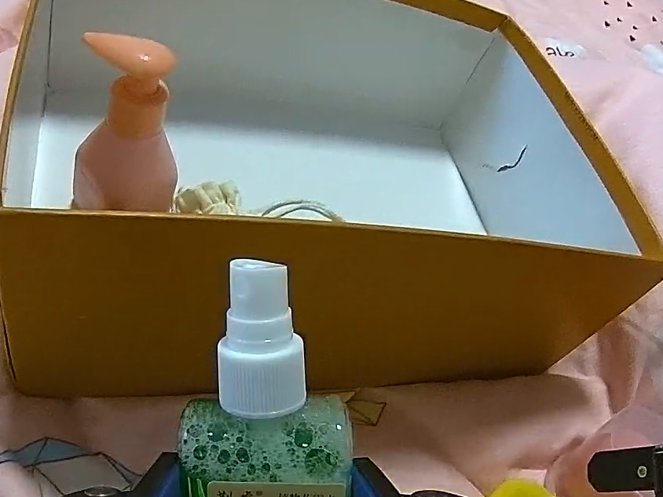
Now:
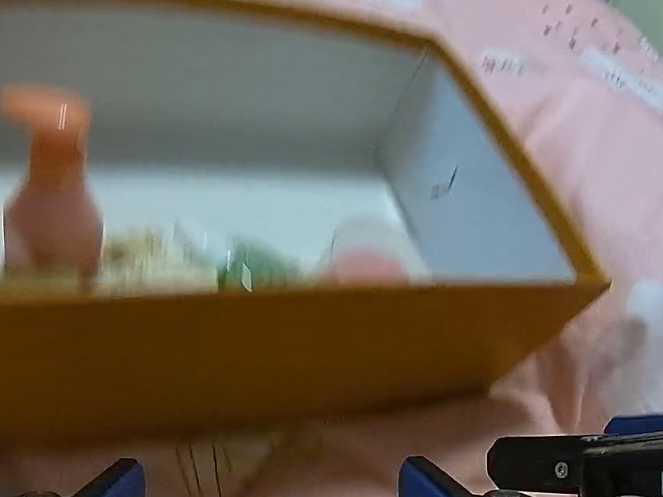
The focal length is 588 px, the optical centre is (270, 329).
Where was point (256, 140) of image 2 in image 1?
[325, 109]
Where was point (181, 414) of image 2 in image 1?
hidden
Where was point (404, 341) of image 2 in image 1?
[476, 307]
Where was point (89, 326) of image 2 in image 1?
[172, 264]
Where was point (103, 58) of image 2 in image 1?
[178, 17]
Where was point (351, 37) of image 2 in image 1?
[424, 11]
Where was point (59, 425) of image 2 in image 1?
[124, 373]
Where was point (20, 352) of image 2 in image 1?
[96, 289]
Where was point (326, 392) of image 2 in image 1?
[393, 356]
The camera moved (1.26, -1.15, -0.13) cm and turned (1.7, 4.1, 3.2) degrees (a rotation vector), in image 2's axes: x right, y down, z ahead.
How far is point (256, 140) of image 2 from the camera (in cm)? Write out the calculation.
Same point in image 1: (325, 109)
Lens distortion: too large to triangulate
Estimated depth ≈ 40.4 cm
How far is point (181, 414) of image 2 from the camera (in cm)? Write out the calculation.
Same point in image 1: hidden, so can't triangulate
Estimated depth ≈ 24.5 cm
